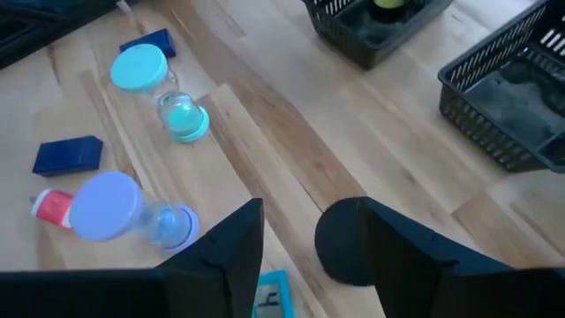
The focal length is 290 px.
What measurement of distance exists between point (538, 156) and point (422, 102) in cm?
11.3

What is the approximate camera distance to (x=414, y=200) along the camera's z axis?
25.1 centimetres

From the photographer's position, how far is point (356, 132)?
0.283 m

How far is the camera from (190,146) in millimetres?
302

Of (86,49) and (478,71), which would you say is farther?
(86,49)

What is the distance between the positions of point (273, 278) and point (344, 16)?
29.9cm

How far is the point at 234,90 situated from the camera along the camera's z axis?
322 millimetres

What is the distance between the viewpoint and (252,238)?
82 mm

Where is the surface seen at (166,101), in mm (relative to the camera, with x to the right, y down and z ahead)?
(-112, -52, 259)

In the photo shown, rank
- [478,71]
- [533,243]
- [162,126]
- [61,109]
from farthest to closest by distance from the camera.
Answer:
[61,109] → [162,126] → [478,71] → [533,243]

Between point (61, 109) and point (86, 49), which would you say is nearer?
point (61, 109)

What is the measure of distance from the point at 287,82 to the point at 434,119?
0.157m

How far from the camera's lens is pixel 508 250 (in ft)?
0.741

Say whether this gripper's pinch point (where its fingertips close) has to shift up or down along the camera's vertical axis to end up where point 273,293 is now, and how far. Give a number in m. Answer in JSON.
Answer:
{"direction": "down", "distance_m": 0.089}

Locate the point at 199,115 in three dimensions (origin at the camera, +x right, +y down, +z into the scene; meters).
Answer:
(-0.093, -0.045, 0.297)

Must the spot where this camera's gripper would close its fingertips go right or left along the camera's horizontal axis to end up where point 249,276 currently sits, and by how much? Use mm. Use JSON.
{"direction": "left", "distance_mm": 22}

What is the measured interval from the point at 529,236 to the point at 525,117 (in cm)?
11.1

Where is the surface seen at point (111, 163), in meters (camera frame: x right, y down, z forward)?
(-0.192, 0.006, 0.306)

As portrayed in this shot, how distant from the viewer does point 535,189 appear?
0.790 feet

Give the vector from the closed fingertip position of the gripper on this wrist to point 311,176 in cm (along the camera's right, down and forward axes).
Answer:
(1.1, -0.1, 16.3)

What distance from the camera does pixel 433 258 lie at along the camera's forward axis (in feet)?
0.202

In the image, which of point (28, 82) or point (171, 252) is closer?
point (171, 252)

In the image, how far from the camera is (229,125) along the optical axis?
12.01 inches

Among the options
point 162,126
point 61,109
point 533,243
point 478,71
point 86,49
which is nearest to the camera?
point 533,243

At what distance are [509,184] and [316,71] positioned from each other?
0.700 ft

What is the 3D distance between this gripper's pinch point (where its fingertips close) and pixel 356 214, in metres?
0.054

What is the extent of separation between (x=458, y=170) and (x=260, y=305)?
0.677ft
